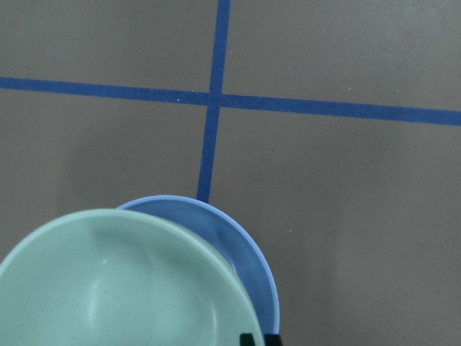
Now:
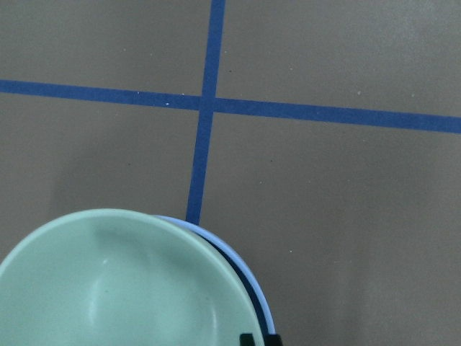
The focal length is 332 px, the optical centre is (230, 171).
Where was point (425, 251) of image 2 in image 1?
[409, 228]
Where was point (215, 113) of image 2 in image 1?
[221, 108]
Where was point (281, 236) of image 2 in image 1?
[282, 217]
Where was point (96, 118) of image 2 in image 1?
[112, 113]
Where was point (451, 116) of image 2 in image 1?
[431, 109]
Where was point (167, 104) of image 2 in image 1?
[178, 100]
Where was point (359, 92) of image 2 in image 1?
[350, 88]
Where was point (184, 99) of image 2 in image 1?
[193, 96]
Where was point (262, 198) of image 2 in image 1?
[264, 184]
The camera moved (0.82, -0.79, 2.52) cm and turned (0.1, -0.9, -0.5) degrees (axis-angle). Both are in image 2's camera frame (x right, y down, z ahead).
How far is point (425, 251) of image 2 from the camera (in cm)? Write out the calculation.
Same point in image 1: (409, 228)
Lens distortion: small
Corrected for the turn = (409, 228) rotated by (-0.1, 0.9, 0.5) degrees = (415, 231)
Parallax in y = 231 - 251 = -20 px
Pixels from centre = 231 - 171 = 60 px
Depth = (focal length * move down - pixels from centre * move ahead) / parallax = (332 * (-0.79) - 60 * 2.52) / (-20) = (-262.28 - 151.2) / (-20) = -413.48 / (-20) = 20.7 cm
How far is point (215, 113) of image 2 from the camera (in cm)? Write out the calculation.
Same point in image 1: (221, 108)
Lens distortion: small
Corrected for the turn = (221, 108) rotated by (-0.1, 0.9, 0.5) degrees = (227, 109)
Parallax in x = 227 - 215 = 12 px
Pixels from centre = 227 - 230 = -3 px
Depth = (focal length * move right - pixels from centre * move ahead) / parallax = (332 * 0.82 - (-3) * 2.52) / 12 = (272.24 - (-7.56)) / 12 = 279.8 / 12 = 23.3 cm
